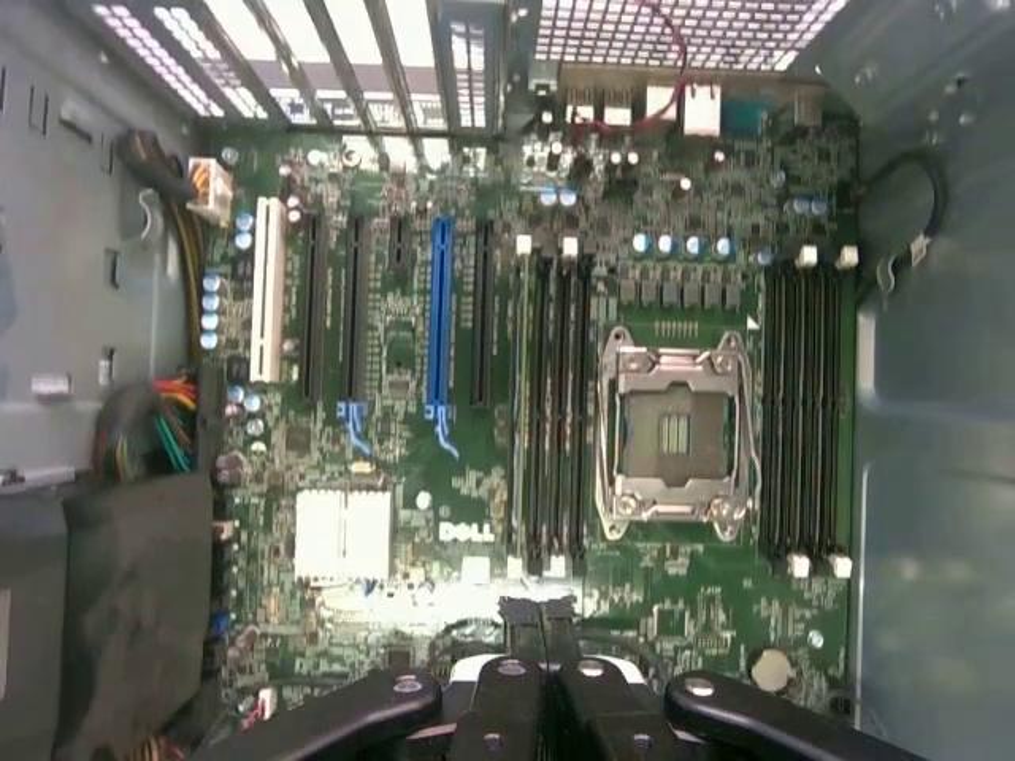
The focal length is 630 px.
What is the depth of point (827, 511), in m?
0.305
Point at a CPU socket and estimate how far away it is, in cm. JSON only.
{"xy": [674, 435], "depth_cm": 30.4}
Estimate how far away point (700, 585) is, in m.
0.306
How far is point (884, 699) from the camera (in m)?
0.280
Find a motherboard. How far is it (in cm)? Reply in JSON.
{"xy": [536, 365], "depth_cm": 30.4}
